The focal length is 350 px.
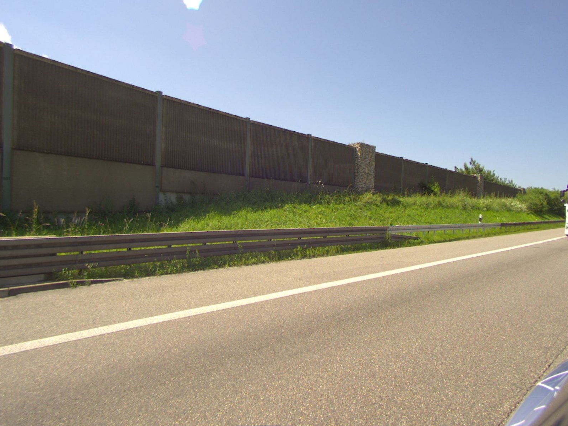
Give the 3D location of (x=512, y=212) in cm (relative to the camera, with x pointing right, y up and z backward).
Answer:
(2651, 8, -4235)

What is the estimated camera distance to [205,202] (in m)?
14.8

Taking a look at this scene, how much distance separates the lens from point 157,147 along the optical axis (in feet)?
44.8

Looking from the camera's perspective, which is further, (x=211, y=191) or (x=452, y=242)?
(x=452, y=242)

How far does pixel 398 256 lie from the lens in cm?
1157

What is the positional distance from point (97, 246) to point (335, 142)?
1804 centimetres

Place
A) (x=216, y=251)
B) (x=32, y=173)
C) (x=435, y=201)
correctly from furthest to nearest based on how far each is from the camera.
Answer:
(x=435, y=201), (x=32, y=173), (x=216, y=251)

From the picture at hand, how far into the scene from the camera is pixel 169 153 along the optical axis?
14.0m

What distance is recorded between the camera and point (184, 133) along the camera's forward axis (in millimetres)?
14505

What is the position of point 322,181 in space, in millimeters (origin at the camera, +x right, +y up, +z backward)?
(2398, 1876, -22158)

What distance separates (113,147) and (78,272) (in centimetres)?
614

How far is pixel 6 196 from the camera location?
378 inches

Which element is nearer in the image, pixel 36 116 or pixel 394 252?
pixel 36 116

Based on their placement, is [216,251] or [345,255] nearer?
[216,251]

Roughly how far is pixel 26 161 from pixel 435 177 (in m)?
31.9

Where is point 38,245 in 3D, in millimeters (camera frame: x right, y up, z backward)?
(-4721, -594, -6558)

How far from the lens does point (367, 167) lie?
25.4m

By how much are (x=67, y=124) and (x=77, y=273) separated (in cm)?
593

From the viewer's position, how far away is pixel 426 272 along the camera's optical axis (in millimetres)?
8728

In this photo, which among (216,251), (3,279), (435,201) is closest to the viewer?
(3,279)

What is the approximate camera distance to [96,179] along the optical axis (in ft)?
38.1

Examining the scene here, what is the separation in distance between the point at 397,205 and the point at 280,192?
10.9 m

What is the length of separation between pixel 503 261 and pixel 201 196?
432 inches
